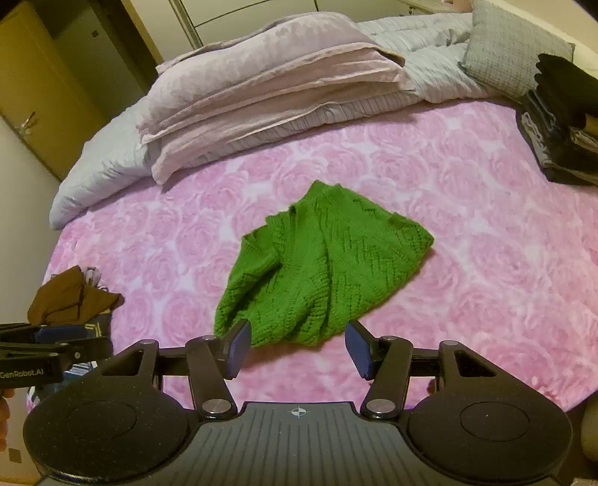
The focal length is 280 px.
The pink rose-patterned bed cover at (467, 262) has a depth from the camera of 42.8 centimetres.
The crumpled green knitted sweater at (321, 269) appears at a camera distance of 46.4 centimetres.
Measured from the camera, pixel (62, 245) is 78.3 centimetres away.
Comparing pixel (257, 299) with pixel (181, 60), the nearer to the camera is pixel (257, 299).
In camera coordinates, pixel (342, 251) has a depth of 48.9 centimetres.
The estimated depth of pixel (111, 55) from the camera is 149.1 centimetres.
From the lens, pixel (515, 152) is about 50.8 centimetres away.
